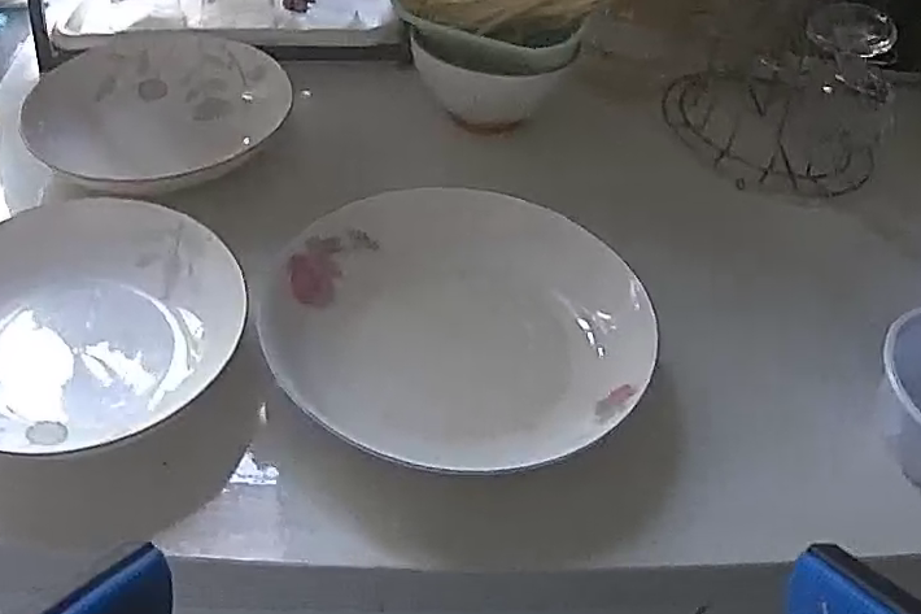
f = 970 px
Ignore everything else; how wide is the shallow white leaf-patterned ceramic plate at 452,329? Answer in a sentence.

It measures about 20.0 centimetres.

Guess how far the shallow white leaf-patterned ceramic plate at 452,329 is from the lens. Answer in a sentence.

Its depth is about 51.9 centimetres.

